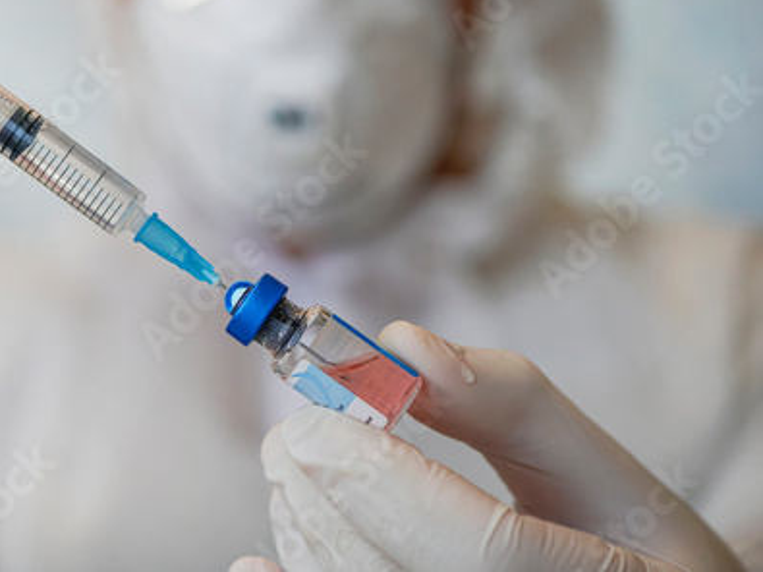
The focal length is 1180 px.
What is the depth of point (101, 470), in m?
0.339
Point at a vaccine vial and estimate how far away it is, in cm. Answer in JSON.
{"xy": [321, 354], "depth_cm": 22.8}
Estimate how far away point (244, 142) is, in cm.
33.5
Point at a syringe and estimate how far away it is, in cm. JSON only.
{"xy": [29, 140], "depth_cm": 23.7}
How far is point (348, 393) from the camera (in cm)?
23.0
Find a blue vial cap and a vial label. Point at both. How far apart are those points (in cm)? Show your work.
Blue vial cap: pixel (252, 306), depth: about 21.4 cm
Vial label: pixel (333, 395), depth: about 23.2 cm
Difference across the image: about 2.4 cm
Depth difference = 23.2 - 21.4 = 1.8 cm
Distance = sqrt(difference across the image^2 + depth difference^2) = sqrt(2.4^2 + 1.8^2) = 3.0 cm
